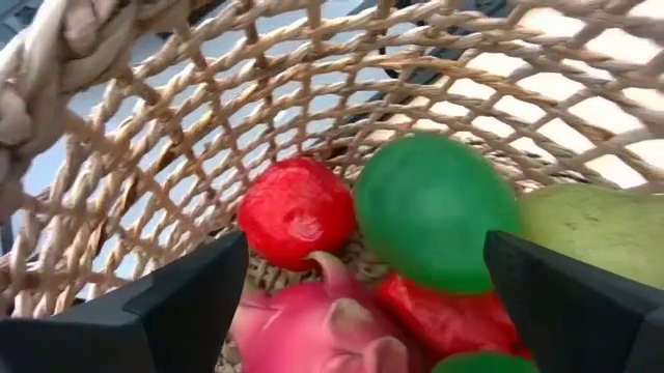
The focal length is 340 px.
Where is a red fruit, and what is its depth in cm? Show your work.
Location: (296, 210)
Edge pixels: (261, 255), (335, 174)
Span in pixels = √((335 - 261)² + (255 - 174)²) = 110 px
True span ≈ 7.6 cm
Depth = focal length · true span / span in pixels = 340 · 7.6 / 110 = 23.5 cm
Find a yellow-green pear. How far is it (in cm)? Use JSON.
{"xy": [596, 228], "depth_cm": 13.7}
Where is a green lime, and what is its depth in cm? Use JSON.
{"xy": [436, 207], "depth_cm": 14.5}
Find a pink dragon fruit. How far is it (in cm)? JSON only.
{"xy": [310, 326], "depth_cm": 16.0}
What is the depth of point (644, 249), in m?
0.13
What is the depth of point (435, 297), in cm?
16.8
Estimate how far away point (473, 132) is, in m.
0.21
